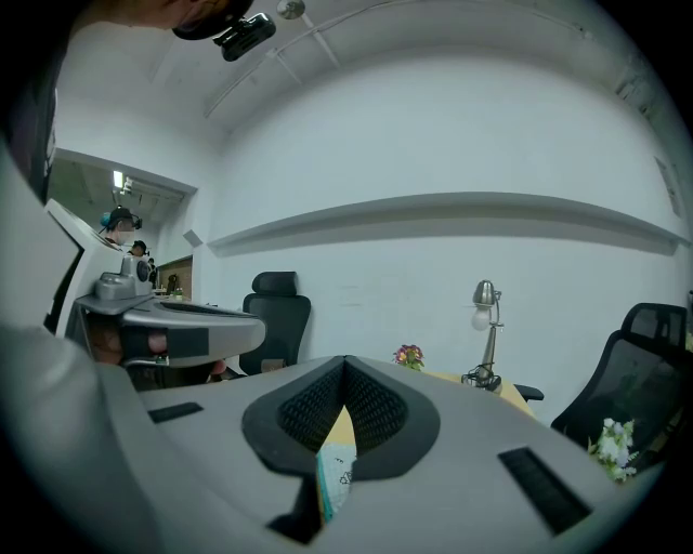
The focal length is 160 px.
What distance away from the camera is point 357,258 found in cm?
91.9

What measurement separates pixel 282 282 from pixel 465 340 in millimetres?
1099

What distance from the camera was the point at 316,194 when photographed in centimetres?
87.4

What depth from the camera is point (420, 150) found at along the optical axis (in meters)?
0.648

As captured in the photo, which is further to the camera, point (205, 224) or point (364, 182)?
point (205, 224)

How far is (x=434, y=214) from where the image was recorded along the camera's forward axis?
75.6 centimetres

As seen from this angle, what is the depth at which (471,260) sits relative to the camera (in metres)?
0.681

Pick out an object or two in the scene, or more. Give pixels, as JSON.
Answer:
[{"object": "pouch", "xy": [334, 483]}]

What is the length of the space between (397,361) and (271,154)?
64.58 inches

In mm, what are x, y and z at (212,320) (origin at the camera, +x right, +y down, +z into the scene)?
(-86, 29, 86)

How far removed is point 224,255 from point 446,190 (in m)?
1.985

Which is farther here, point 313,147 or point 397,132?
point 313,147

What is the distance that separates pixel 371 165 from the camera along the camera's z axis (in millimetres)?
749

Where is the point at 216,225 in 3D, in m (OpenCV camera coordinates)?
(-1.353, -0.533, 1.400)

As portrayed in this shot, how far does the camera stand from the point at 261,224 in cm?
106.4

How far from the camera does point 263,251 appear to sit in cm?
124.3

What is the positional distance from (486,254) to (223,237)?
1967 millimetres
